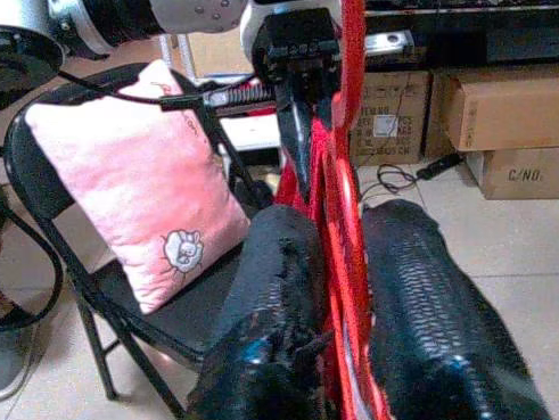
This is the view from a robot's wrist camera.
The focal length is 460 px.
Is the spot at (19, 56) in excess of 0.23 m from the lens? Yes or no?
yes
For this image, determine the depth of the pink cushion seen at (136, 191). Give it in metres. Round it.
The pink cushion seen at (136, 191) has a depth from the camera of 0.80 m.
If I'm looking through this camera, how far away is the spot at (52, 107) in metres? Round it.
From where the picture was taken, the spot at (52, 107) is about 0.79 m away.
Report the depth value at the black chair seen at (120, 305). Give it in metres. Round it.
Along the camera's viewing axis, the black chair seen at (120, 305) is 0.87 m out.
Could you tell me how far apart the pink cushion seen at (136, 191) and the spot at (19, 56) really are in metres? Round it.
The actual distance between the pink cushion seen at (136, 191) and the spot at (19, 56) is close to 0.52 m.
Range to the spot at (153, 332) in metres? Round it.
From where the picture was taken, the spot at (153, 332) is about 0.83 m away.
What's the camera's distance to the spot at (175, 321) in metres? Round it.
The spot at (175, 321) lies at roughly 0.83 m from the camera.
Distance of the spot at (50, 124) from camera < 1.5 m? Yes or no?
yes
